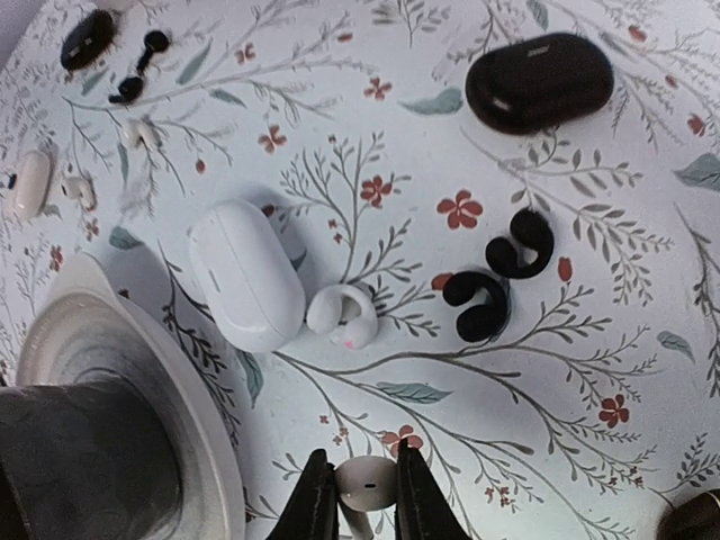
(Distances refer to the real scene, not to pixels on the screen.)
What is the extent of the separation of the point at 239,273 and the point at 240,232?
0.017 meters

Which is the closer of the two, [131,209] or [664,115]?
[664,115]

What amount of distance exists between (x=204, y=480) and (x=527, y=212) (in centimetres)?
18.1

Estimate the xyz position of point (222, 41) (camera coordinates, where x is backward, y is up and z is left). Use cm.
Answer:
(-19.0, 13.4, 8.2)

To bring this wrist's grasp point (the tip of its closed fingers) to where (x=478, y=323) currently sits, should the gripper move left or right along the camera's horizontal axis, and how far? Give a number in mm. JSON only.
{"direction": "right", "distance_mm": 41}

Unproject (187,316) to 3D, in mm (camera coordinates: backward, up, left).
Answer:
(-172, -24, 84)

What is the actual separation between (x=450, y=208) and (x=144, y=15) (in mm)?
271

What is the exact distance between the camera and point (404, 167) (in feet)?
0.509

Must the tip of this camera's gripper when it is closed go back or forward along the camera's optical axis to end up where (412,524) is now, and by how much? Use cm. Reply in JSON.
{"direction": "back", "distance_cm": 3.4}

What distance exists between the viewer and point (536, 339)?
5.33 inches

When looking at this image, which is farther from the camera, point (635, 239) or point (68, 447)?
point (635, 239)

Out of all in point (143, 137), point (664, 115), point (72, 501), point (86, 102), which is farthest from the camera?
point (86, 102)

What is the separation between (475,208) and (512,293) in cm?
3.6

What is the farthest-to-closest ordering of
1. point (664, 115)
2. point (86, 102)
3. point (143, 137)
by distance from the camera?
1. point (86, 102)
2. point (143, 137)
3. point (664, 115)

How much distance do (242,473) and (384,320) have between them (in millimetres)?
100

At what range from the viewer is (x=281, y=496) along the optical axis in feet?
0.498

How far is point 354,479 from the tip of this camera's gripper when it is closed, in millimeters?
18

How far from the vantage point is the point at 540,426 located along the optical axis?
0.429 ft

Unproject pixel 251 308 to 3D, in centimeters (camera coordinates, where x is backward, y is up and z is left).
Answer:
(-13.9, -1.5, 4.1)

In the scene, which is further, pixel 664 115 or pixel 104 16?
pixel 104 16

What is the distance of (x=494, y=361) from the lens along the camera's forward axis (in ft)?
0.454

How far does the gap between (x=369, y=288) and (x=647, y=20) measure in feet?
0.667

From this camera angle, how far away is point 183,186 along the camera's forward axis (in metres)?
0.181

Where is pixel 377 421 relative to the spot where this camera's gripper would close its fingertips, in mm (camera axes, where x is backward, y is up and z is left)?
(-53, -9, -5)

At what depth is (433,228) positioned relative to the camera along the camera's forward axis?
150mm

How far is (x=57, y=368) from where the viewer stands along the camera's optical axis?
0.182 m

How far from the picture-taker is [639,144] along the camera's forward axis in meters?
0.132
